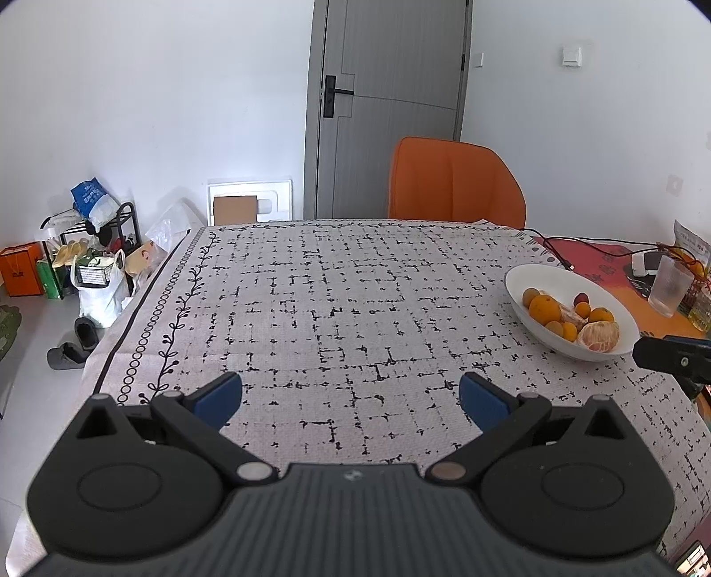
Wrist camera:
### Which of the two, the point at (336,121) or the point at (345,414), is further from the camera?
point at (336,121)

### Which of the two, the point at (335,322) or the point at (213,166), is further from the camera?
point at (213,166)

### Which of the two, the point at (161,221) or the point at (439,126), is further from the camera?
point at (439,126)

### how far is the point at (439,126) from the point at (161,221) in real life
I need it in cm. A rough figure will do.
160

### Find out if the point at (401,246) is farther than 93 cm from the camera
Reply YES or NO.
NO

